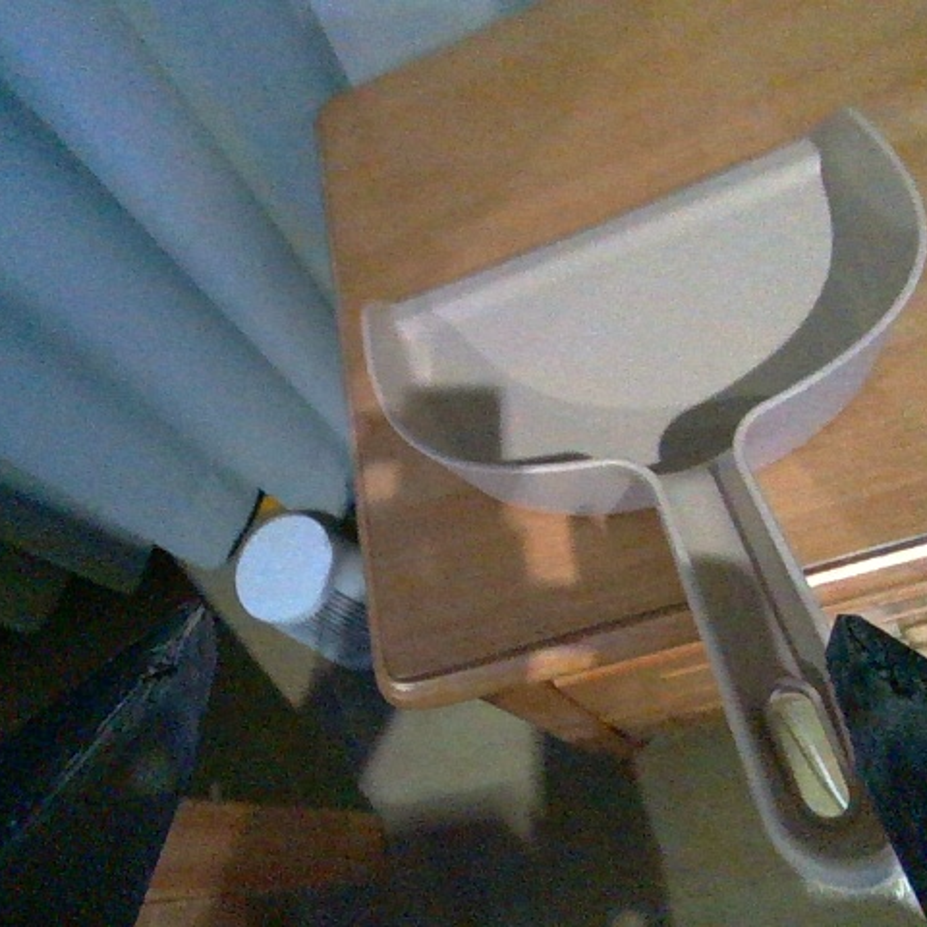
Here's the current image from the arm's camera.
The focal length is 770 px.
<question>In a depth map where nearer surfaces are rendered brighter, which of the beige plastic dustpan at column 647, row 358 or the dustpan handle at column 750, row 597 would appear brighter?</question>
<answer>the dustpan handle</answer>
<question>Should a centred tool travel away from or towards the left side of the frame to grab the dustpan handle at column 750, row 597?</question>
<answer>away from</answer>
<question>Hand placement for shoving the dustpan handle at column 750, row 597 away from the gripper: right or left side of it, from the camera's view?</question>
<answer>left</answer>
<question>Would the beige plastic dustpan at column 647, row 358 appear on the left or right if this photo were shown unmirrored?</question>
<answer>right</answer>
